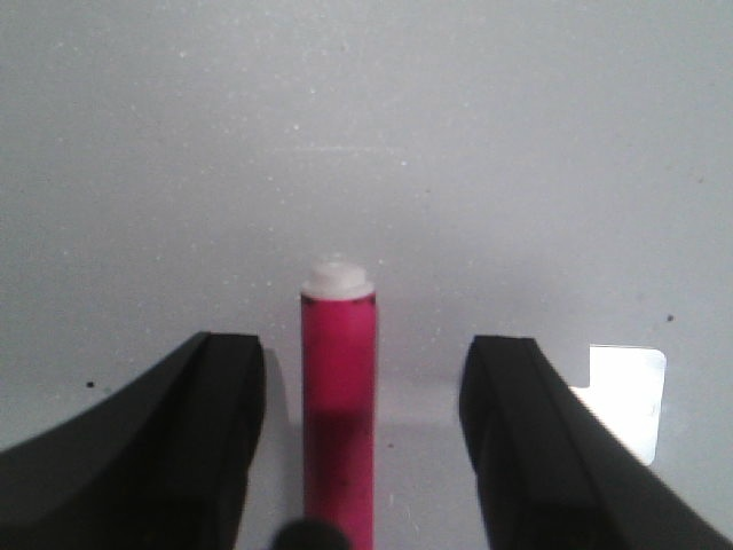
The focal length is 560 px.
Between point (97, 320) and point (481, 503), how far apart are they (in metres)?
0.09

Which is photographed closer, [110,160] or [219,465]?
[219,465]

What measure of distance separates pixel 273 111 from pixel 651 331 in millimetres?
99

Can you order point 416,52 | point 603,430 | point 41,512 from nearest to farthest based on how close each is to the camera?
1. point 41,512
2. point 603,430
3. point 416,52

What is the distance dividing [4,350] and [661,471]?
0.511ft

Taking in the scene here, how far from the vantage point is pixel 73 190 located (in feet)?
0.42

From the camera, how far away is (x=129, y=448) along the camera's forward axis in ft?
0.24

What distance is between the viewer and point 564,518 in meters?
0.07

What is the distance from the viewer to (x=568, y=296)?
129 millimetres

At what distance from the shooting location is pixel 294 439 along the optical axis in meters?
0.13

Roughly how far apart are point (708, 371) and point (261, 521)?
0.361ft

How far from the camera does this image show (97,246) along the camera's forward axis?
12.8cm

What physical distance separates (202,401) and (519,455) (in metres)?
0.05

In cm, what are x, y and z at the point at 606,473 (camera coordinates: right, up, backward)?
(3.2, -3.0, -7.6)

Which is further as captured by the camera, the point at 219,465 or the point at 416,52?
the point at 416,52

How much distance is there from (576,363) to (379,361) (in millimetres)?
46

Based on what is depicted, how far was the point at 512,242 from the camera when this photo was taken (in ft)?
0.42

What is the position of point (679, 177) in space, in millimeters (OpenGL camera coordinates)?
(70, 16, -126)

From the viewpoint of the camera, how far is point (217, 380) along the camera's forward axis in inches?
3.82

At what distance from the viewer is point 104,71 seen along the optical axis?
12.4cm

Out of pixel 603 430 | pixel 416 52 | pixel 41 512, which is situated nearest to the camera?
pixel 41 512

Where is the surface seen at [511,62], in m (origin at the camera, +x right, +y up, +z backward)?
(0.032, 0.041, -0.124)

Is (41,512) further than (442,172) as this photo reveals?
No
